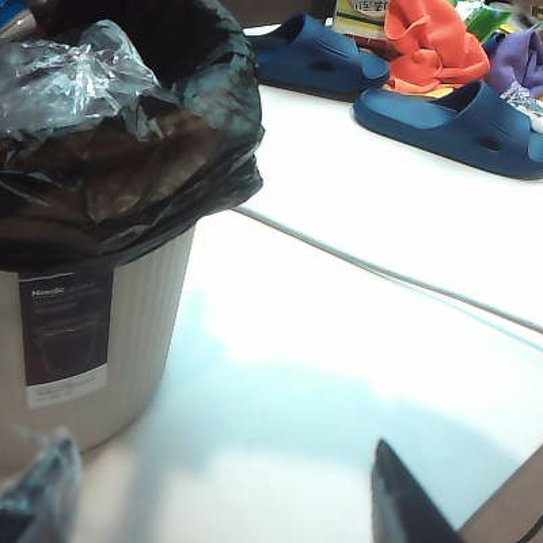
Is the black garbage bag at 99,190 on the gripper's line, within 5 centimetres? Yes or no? no
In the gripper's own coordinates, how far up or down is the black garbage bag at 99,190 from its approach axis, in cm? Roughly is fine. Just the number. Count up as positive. -2
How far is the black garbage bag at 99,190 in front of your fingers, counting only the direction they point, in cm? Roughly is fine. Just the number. 14
